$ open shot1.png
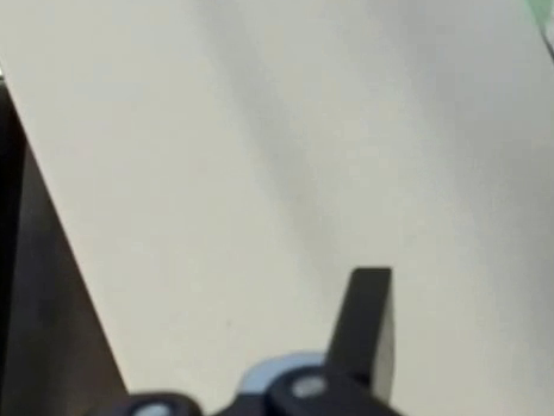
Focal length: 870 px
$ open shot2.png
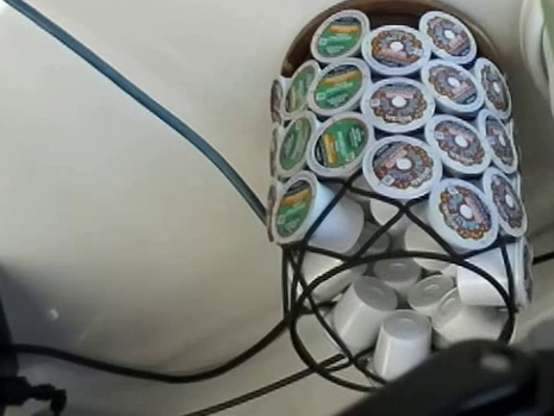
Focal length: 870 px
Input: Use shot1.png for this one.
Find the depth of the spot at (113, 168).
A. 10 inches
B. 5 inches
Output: A.
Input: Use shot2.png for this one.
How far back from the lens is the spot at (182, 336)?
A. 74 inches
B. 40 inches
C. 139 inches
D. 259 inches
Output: B.
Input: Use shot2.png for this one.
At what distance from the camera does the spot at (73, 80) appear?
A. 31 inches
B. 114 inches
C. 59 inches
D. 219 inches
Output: A.
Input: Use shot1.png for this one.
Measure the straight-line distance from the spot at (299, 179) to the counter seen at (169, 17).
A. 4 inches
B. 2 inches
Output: B.
